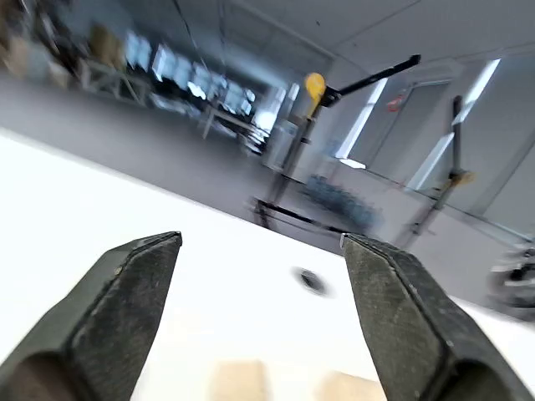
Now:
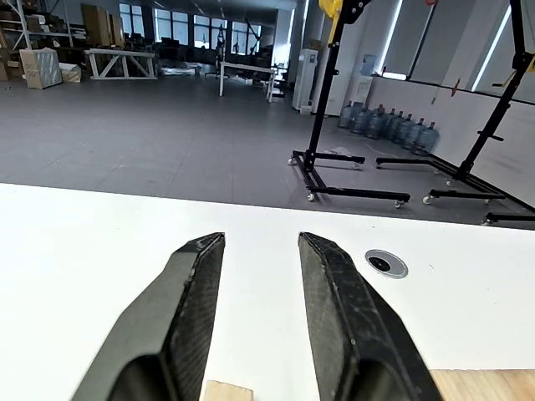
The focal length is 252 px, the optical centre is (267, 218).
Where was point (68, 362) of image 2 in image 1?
out of view
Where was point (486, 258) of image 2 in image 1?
hidden
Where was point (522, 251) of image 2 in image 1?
hidden
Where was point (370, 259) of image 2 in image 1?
[303, 276]
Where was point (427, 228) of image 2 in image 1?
hidden
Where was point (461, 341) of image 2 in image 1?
hidden
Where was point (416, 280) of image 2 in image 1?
[342, 302]
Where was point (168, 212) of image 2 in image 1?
[104, 185]
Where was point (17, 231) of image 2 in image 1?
out of view
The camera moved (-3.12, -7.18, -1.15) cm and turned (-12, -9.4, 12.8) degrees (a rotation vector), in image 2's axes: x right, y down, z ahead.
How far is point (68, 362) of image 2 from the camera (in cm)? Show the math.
Same point in image 1: out of view, so can't triangulate
Depth ≈ 20.9 cm
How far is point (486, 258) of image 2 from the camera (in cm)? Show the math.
Same point in image 1: hidden, so can't triangulate
Depth ≈ 40.5 cm
